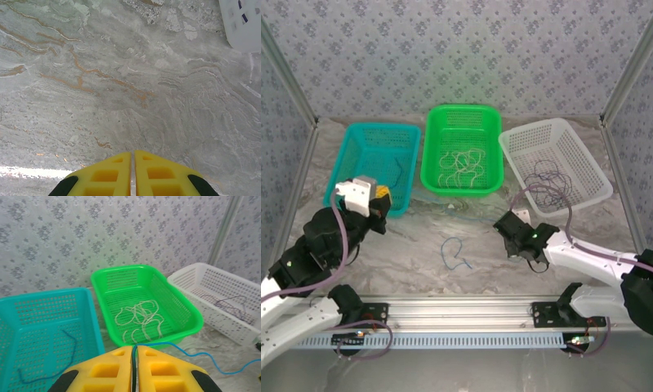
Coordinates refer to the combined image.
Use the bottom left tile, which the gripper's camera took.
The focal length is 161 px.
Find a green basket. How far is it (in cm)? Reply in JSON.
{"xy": [191, 314], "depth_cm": 46.6}
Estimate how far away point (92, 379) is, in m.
0.058
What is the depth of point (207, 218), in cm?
76.5
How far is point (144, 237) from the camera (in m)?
0.689
